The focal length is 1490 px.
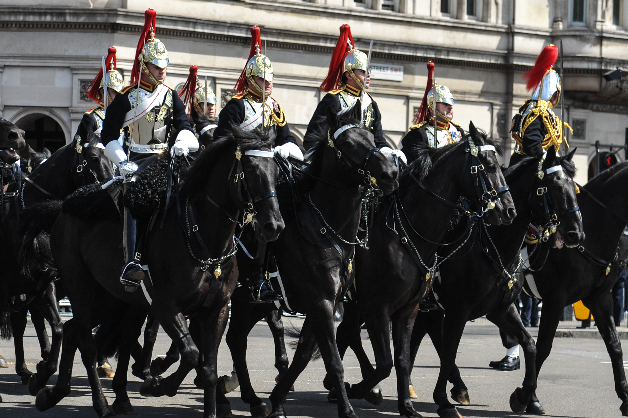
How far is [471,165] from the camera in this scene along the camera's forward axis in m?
11.4

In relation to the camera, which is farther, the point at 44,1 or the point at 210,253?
the point at 44,1

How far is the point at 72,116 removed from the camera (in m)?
29.9

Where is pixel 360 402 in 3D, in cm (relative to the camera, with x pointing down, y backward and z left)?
(172, -1323, -42)

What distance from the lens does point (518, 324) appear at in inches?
529

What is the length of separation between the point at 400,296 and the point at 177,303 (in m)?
1.81

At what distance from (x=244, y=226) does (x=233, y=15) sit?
21377 millimetres

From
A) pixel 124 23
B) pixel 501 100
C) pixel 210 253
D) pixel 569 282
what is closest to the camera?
pixel 210 253

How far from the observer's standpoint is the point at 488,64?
35.5 metres

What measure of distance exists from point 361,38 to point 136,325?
22046 mm

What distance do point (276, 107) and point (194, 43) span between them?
20.1 meters

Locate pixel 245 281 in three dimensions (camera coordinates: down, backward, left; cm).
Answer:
(55, -1123, 52)

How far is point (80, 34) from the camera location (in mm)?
29872

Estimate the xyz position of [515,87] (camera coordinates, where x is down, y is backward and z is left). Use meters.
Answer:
(-2.91, -35.96, -4.85)

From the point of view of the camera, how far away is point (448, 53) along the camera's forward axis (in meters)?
34.8

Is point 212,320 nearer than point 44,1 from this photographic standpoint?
Yes

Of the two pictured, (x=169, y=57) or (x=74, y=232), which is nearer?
(x=74, y=232)

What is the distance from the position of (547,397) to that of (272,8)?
19.6m

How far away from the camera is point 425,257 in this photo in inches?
446

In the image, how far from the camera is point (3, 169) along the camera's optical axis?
545 inches

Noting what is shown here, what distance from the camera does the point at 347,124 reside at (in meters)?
10.5

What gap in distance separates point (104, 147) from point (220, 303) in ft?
6.73

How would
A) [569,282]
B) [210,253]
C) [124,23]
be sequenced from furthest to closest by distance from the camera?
[124,23] → [569,282] → [210,253]
